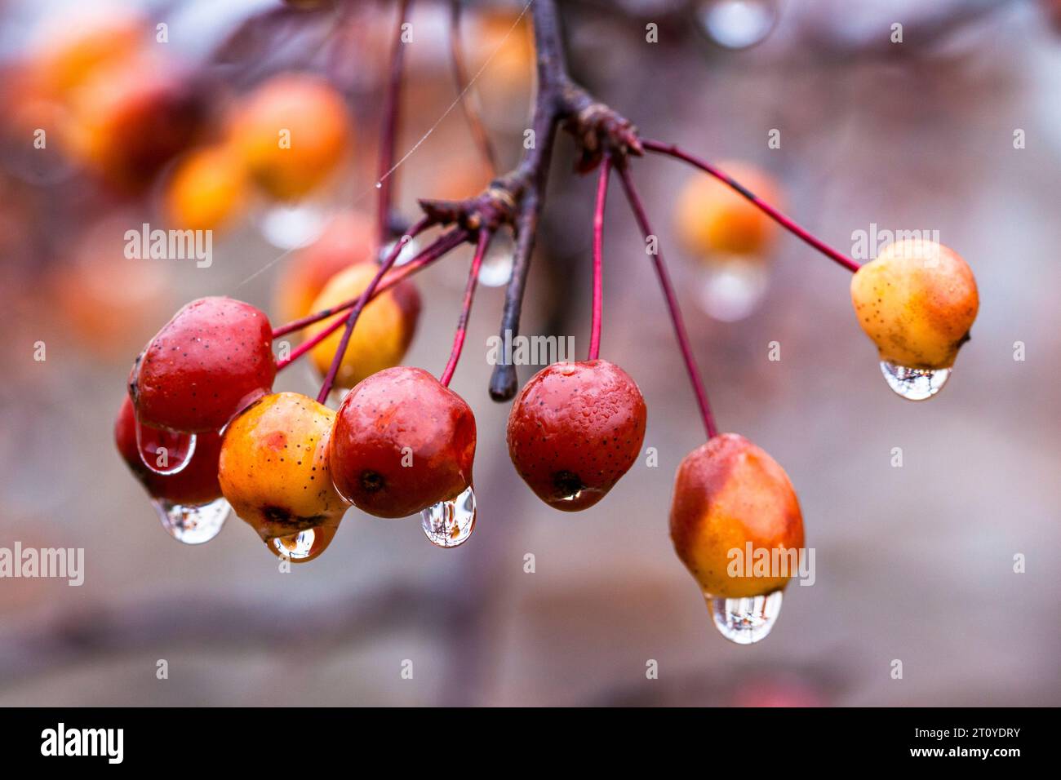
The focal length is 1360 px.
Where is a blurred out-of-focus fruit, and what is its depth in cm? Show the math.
Pixel: (292, 134)
Edges: (275, 197), (308, 73)
Span in the image = √((308 − 275)² + (197 − 73)²) = 128 px
Actual span ≈ 1.3 cm
Depth = focal length × actual span ÷ span in the image = 1360 × 1.3 ÷ 128 = 13.8 cm
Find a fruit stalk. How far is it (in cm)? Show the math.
Pixel: (671, 303)
Edges: (622, 165), (713, 436)
Span in the image = √((713 − 622)² + (436 − 165)²) = 286 px
Actual span ≈ 2.2 cm
Depth = focal length × actual span ÷ span in the image = 1360 × 2.2 ÷ 286 = 10.5 cm
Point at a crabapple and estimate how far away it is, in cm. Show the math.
Pixel: (732, 514)
Edges: (728, 433), (736, 596)
Span in the image = √((736 − 728)² + (596 − 433)²) = 163 px
Actual span ≈ 1.2 cm
Depth = focal length × actual span ÷ span in the image = 1360 × 1.2 ÷ 163 = 10.0 cm
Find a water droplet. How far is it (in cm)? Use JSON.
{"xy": [192, 520], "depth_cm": 10.3}
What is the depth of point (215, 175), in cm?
14.5
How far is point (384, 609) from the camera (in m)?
0.191
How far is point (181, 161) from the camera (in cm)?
14.9
